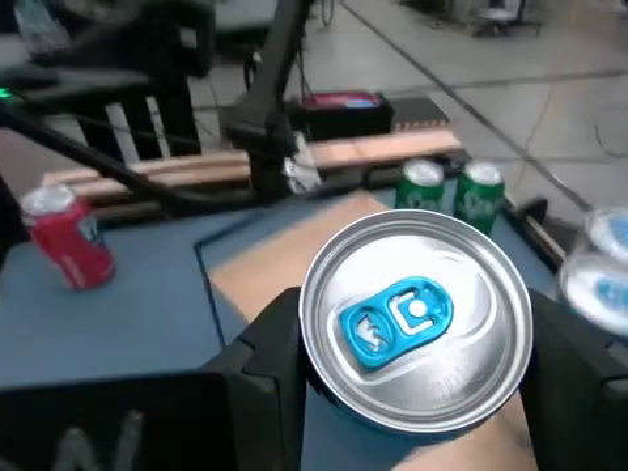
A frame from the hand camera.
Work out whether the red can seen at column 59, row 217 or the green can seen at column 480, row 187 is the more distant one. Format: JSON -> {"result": "green can"}
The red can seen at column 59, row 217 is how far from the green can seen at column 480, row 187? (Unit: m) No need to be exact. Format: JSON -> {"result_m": 0.51}
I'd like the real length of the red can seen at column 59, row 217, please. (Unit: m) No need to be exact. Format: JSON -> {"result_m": 0.13}
